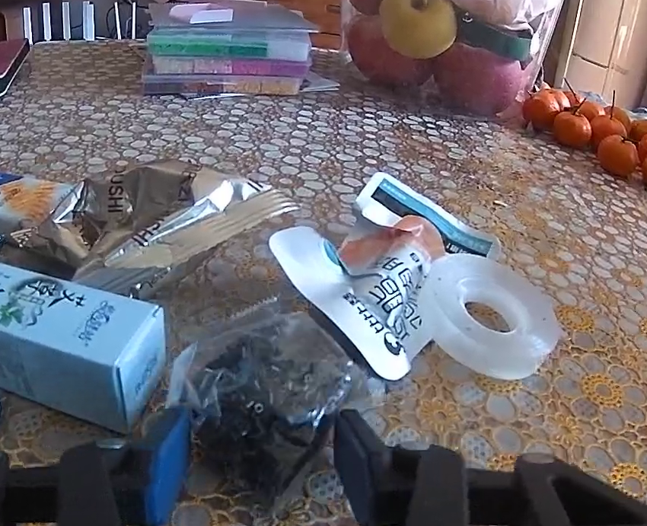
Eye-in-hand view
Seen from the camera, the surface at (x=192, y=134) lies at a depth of 36.3cm.
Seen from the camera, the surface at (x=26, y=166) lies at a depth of 30.4cm.
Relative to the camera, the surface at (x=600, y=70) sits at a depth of 142.6cm.
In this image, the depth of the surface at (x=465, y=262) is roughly 23.5cm.
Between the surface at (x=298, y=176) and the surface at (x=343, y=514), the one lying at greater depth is the surface at (x=298, y=176).
